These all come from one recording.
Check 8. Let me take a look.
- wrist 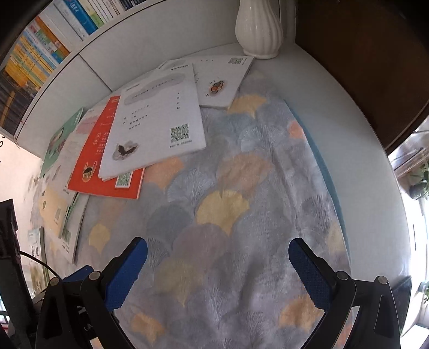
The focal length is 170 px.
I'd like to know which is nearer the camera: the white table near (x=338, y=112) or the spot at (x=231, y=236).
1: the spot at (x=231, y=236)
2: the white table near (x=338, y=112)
1
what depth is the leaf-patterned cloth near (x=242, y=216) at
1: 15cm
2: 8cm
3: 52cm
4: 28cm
1
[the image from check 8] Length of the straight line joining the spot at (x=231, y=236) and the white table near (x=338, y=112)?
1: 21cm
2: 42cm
1
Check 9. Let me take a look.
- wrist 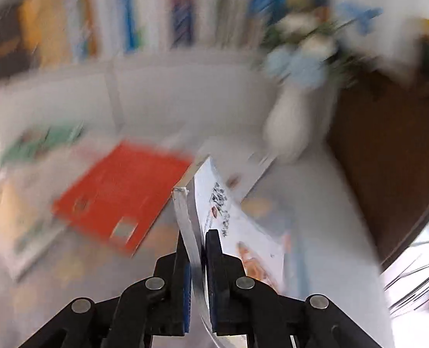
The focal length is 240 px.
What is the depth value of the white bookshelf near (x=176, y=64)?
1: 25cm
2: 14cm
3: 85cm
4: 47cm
4
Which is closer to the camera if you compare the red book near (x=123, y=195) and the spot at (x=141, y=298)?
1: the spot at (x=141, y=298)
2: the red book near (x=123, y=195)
1
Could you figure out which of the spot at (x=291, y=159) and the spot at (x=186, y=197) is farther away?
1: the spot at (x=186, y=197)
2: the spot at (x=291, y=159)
2
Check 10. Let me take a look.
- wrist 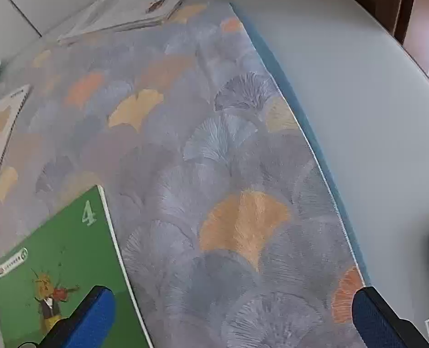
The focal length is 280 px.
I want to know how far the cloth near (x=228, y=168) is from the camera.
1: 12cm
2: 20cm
2
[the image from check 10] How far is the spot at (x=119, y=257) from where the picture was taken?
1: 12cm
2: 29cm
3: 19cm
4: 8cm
3
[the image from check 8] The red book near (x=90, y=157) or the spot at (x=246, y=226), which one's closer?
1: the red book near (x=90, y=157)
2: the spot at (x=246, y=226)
2
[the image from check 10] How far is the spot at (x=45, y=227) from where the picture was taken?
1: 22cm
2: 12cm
1
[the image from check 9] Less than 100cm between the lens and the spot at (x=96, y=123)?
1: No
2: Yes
2
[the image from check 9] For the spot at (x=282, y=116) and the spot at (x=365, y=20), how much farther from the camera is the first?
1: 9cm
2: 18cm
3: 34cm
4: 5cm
2
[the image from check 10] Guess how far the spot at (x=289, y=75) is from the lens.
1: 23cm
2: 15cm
1
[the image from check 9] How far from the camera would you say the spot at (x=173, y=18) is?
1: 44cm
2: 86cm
1
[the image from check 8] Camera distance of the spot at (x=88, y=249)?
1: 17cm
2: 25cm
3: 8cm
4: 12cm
1
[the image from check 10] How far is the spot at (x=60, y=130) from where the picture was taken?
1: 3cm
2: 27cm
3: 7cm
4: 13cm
2
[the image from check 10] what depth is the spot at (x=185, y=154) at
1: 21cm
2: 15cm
1
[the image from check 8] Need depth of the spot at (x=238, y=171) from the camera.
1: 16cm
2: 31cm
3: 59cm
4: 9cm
1
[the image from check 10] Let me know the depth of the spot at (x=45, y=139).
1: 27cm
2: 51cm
1
